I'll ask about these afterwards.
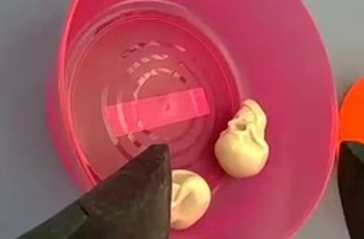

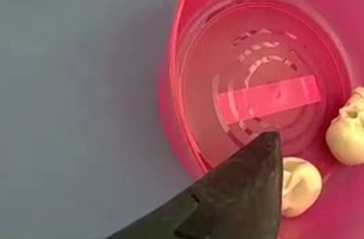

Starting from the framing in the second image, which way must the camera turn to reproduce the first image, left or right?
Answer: Right.
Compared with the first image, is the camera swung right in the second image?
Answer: No.
